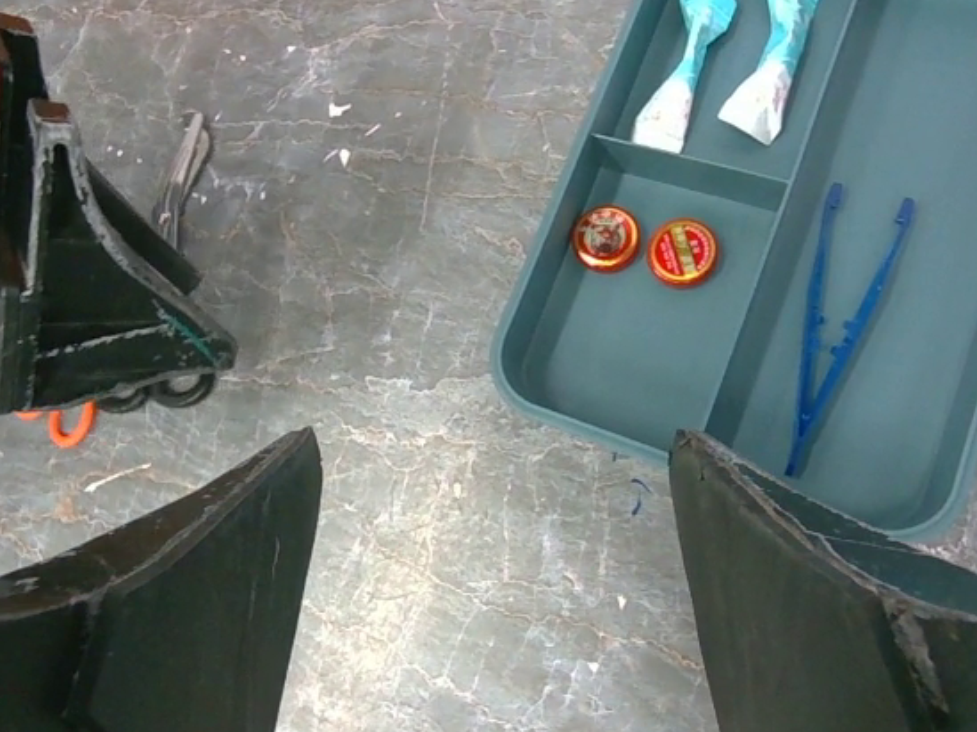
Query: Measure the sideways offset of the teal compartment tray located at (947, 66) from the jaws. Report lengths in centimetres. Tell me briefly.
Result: It comes to 16.8 cm to the right.
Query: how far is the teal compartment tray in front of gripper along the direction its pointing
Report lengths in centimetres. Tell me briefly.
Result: About 18.3 cm along the axis.
